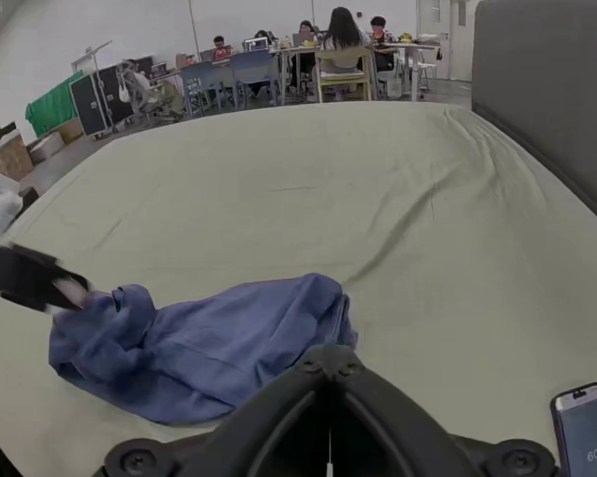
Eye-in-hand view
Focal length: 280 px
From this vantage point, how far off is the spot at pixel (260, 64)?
Looks like 106.8 inches.
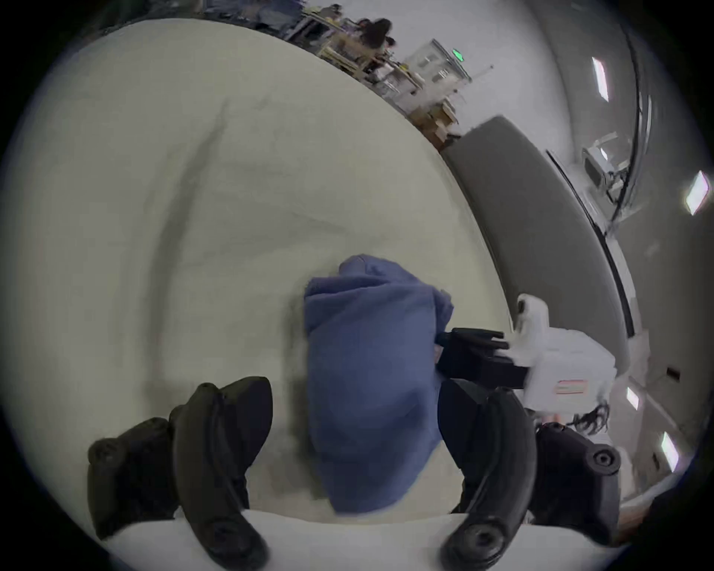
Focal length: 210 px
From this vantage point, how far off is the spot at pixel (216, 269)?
Looks like 5.2 inches.
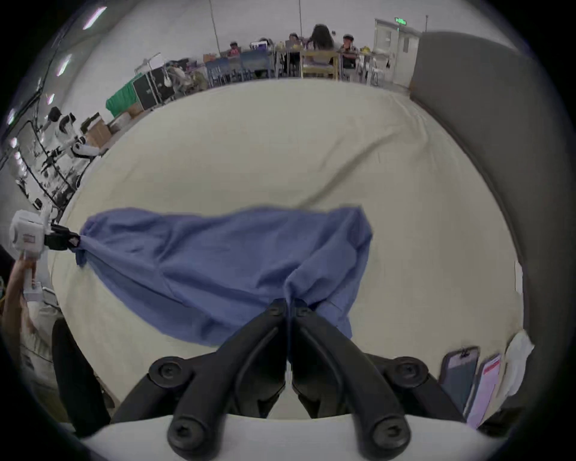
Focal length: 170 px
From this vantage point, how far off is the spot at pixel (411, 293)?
Looks like 6.6 inches.
